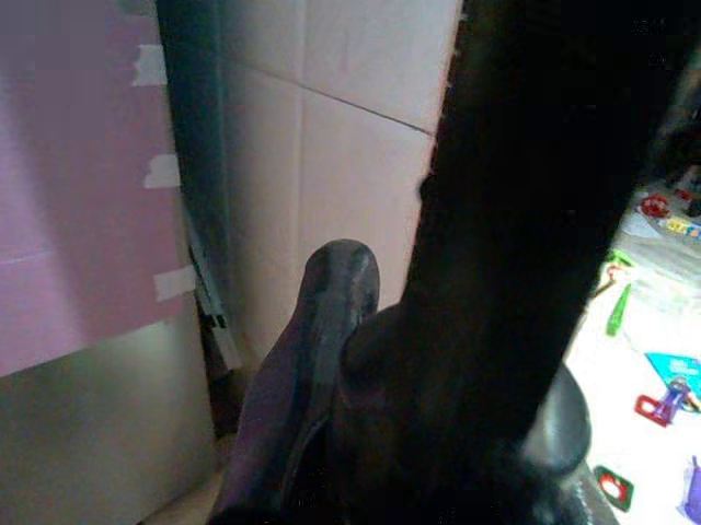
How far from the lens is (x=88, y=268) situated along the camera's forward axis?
1.537ft

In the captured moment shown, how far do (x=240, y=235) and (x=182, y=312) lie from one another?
0.135 metres

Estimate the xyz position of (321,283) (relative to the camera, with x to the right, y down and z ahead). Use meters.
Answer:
(-0.006, 0.005, 0.086)

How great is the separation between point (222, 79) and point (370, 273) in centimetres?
53.1

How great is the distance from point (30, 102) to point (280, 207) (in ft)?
0.830

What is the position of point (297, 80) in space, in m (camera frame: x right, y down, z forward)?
(-0.055, -0.177, 0.436)

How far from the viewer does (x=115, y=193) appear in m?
0.453

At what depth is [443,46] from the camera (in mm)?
296

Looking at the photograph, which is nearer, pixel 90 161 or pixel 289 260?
pixel 90 161

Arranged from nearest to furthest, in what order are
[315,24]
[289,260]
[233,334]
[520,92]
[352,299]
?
[520,92] → [352,299] → [315,24] → [289,260] → [233,334]

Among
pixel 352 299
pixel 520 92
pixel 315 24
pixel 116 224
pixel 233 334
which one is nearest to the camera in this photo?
pixel 520 92

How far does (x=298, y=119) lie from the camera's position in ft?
1.486

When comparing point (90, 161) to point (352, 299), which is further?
point (90, 161)

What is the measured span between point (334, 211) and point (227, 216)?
0.894 ft

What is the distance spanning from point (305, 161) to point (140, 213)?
0.620 ft

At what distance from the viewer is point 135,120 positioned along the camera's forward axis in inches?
17.18

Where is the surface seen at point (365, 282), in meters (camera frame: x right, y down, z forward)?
(0.002, 0.004, 0.089)

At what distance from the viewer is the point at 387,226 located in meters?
0.389

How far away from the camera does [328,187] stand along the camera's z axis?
44.4cm

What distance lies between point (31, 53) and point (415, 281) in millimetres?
440

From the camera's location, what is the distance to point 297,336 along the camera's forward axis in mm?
72

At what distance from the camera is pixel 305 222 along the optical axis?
497 mm

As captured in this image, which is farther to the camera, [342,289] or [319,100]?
[319,100]
